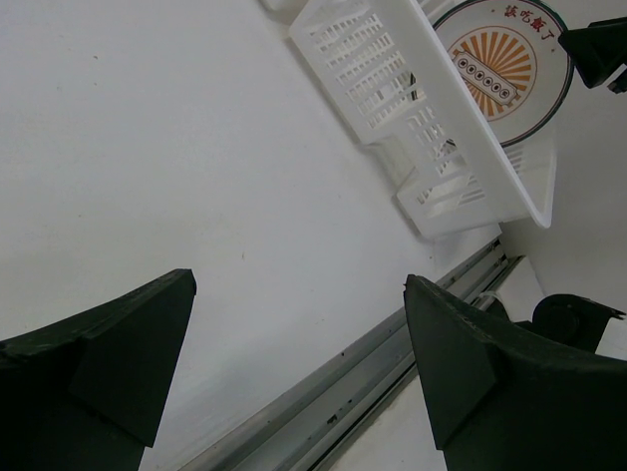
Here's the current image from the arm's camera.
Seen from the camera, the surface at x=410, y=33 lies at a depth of 13.4 inches.
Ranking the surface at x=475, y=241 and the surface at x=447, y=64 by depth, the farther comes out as the surface at x=475, y=241.
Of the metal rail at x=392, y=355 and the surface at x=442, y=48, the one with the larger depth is the metal rail at x=392, y=355.
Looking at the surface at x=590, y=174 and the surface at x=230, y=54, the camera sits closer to the surface at x=230, y=54.
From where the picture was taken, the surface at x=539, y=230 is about 27.7 inches away.
